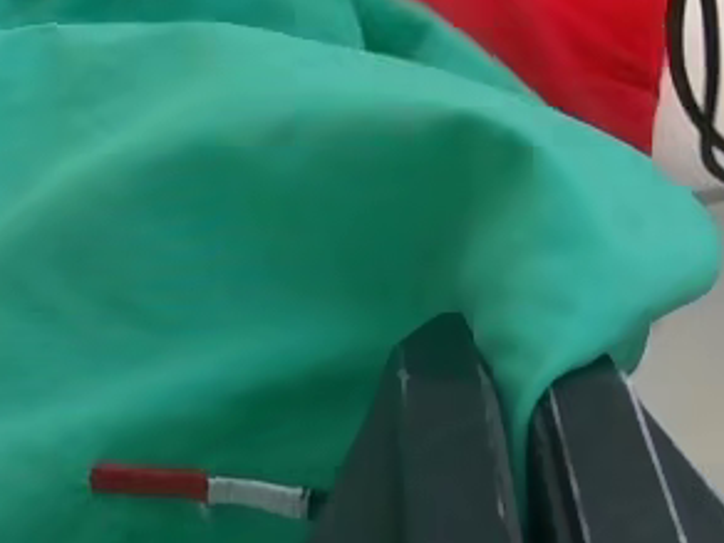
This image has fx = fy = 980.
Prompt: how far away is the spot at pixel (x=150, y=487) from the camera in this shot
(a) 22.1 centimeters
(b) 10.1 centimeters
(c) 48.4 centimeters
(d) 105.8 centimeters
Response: b

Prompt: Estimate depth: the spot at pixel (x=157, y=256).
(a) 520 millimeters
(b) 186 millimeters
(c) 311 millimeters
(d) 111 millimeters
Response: d

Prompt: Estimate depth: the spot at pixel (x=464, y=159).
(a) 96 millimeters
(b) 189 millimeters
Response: a

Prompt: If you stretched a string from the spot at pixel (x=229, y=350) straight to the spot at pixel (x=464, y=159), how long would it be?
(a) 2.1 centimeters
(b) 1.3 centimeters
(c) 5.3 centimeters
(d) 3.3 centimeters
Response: d

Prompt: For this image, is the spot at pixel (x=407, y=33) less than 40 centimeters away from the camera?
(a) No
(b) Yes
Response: b

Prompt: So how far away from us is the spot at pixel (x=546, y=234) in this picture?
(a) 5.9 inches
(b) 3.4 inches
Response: b

